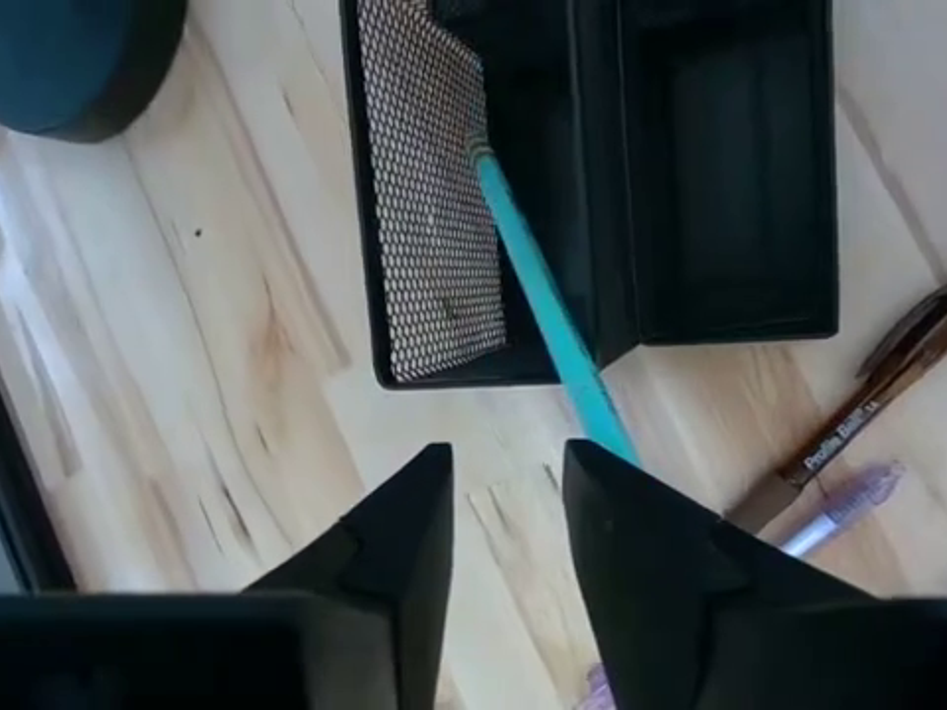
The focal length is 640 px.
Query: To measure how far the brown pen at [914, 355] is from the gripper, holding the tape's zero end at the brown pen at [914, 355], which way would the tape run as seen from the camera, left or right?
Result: left
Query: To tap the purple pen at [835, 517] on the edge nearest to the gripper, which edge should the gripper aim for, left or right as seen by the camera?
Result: left
